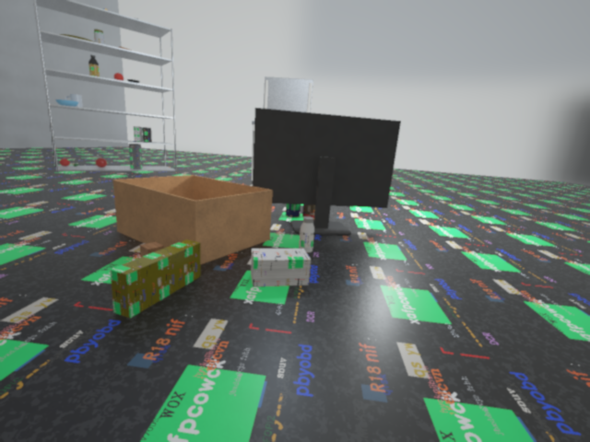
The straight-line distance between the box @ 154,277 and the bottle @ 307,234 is 0.455 m.
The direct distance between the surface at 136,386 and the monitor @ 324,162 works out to 0.870 m.
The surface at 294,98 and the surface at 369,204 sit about 1.740 m from each other.
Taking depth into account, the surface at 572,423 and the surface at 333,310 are 0.366 m apart.
